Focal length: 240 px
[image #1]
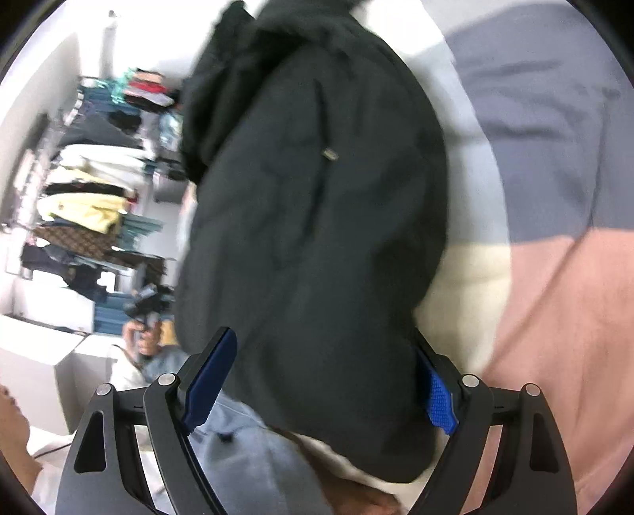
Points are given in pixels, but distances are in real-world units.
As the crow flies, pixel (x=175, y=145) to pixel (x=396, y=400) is 234.7 centimeters.
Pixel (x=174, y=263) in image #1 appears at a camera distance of 144.3 centimeters.
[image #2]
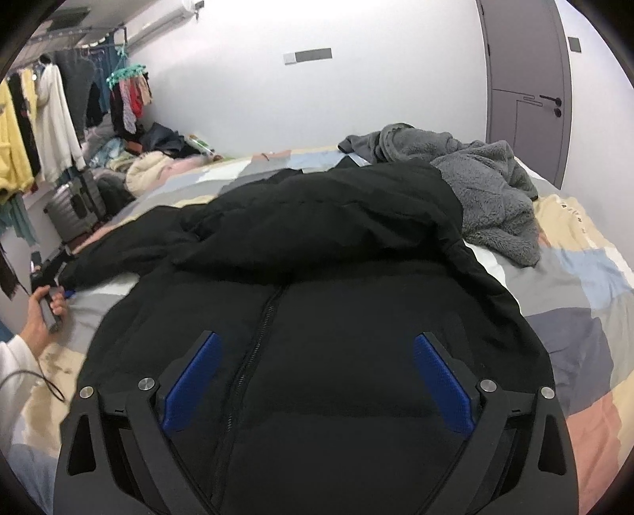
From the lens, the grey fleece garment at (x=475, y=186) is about 32.9 centimeters away.
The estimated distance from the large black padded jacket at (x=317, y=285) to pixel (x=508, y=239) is 30.3 centimeters.
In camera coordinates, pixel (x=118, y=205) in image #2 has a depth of 134.1 centimeters.
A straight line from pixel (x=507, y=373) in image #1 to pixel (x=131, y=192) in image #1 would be 158.4 centimeters long.
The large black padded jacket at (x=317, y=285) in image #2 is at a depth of 25.8 centimeters.
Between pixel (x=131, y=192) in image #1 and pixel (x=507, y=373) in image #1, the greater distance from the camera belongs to pixel (x=131, y=192) in image #1.
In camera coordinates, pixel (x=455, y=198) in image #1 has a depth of 11.5 centimeters.
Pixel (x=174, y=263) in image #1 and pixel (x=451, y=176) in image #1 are 167.0 centimeters apart.
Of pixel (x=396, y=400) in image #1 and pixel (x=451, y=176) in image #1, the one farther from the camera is pixel (x=451, y=176) in image #1.
